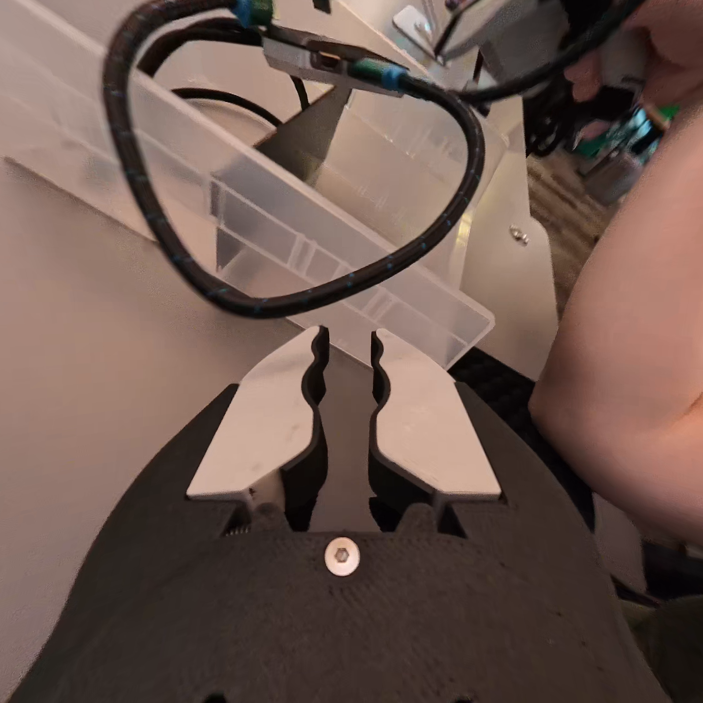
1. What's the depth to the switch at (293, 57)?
Looks like 16.7 cm.
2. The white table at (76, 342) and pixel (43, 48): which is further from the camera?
The white table at (76, 342), I'd say.
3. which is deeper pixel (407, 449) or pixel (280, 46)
The farther one is pixel (280, 46).
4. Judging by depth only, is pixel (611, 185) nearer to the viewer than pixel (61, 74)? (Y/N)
N
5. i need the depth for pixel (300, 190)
Roughly 11.6 cm.
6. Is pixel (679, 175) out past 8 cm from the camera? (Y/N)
Y
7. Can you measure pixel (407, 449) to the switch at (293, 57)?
Straight line: 21.7 cm.
